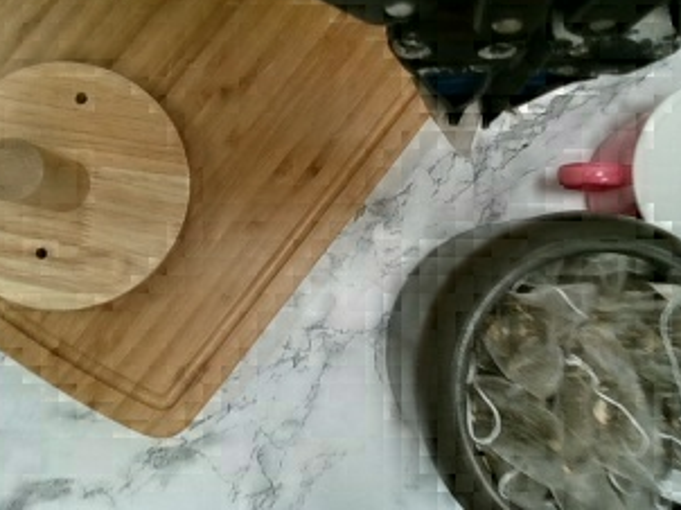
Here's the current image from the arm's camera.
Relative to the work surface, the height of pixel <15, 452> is 0.0 in.
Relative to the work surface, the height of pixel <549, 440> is 5.8 in.
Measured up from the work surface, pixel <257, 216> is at 0.7 in.
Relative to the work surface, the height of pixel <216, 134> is 0.6 in.
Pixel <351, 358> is 0.0 in above the work surface.
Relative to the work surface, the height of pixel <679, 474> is 5.8 in.
